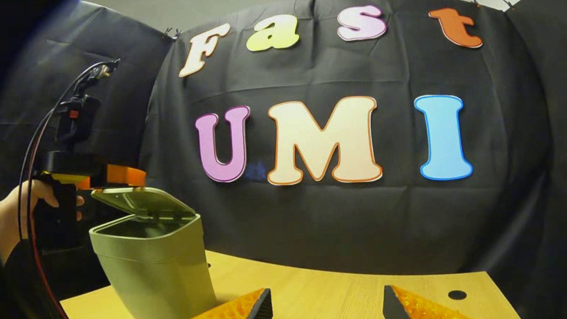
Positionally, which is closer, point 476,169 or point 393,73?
point 476,169

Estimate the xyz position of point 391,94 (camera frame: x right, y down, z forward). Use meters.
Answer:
(0.331, -0.247, 0.647)

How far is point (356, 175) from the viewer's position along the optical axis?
2.161 ft

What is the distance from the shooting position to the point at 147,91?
1.026 m

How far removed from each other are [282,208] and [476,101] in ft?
2.546

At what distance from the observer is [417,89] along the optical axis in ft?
2.011

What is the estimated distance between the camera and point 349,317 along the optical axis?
39.5 cm

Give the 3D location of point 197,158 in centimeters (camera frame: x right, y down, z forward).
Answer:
(-35.6, -1.4, 90.2)

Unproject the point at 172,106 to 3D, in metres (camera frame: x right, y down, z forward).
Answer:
(-0.562, -0.311, 1.017)

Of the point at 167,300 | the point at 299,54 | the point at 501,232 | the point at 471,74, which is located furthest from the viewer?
the point at 299,54

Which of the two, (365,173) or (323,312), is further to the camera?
(365,173)

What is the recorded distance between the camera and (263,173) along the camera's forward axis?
78.3 centimetres

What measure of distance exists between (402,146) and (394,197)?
17.9 centimetres

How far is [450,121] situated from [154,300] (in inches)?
35.44

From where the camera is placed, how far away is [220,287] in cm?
55.6

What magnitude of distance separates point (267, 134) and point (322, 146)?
7.97 inches

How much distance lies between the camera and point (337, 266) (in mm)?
658

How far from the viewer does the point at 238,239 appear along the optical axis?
804 mm

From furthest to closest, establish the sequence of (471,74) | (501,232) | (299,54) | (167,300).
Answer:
(299,54)
(471,74)
(501,232)
(167,300)

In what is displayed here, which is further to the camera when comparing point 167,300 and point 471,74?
point 471,74

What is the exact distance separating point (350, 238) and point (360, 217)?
3.31 inches

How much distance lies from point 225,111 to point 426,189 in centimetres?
78.2

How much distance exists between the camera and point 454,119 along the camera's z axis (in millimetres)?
550
